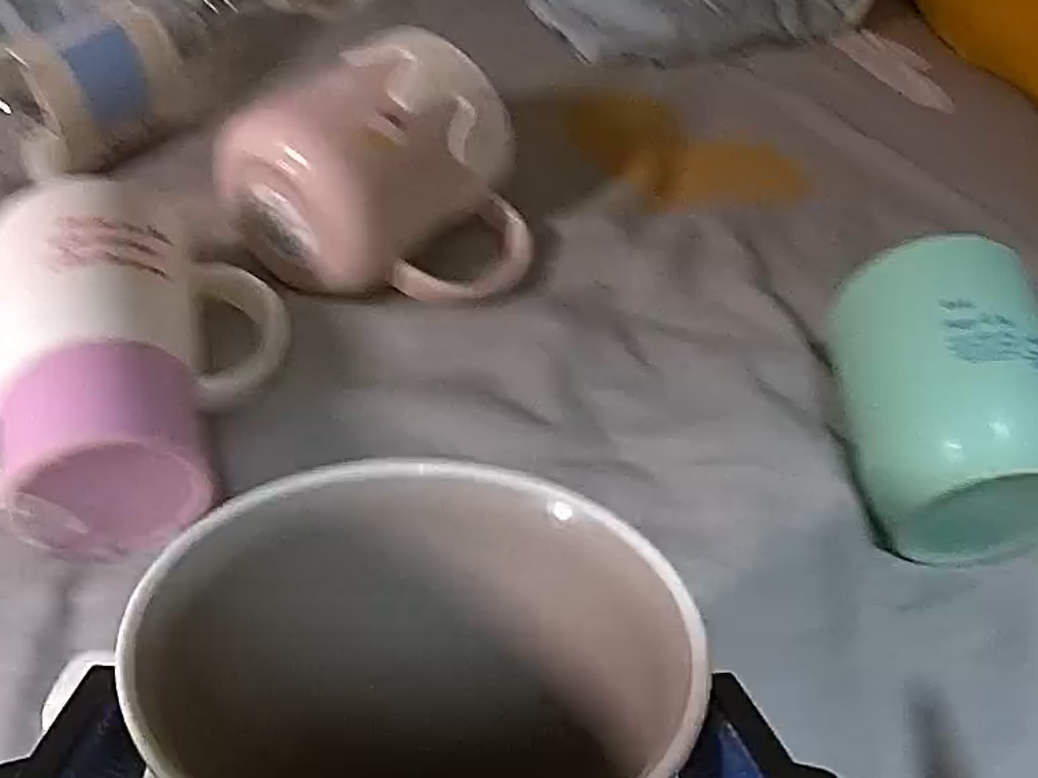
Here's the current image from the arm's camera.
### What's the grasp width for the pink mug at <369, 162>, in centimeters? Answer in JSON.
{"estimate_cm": 11.0}

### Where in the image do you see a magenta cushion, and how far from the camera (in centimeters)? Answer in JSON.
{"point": null, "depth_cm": null}

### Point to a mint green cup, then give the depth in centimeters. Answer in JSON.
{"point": [957, 394], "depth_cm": 21.8}

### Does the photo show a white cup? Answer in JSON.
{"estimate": true}

